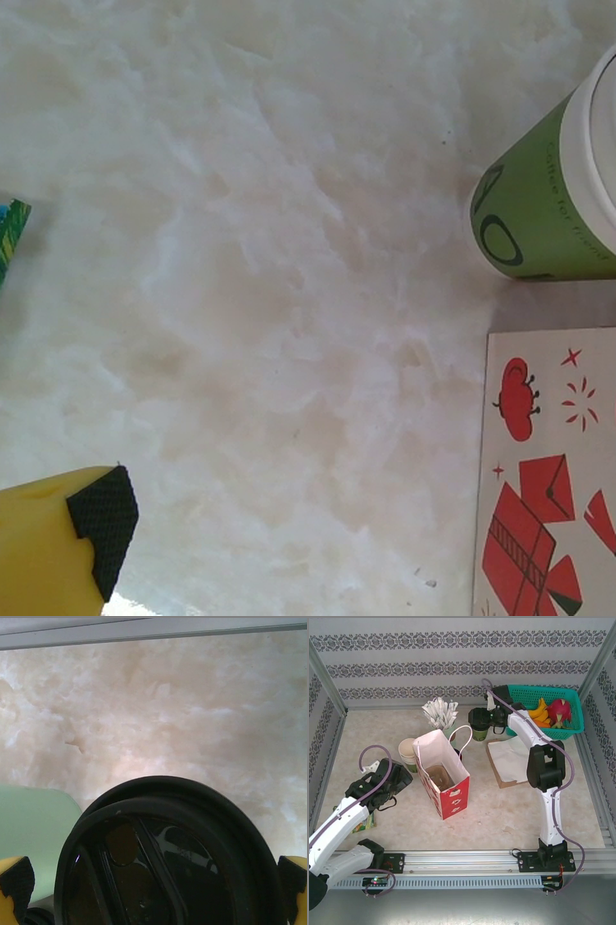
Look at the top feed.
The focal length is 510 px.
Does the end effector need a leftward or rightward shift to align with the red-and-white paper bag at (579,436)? right
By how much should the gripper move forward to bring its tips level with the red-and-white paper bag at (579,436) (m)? 0.081
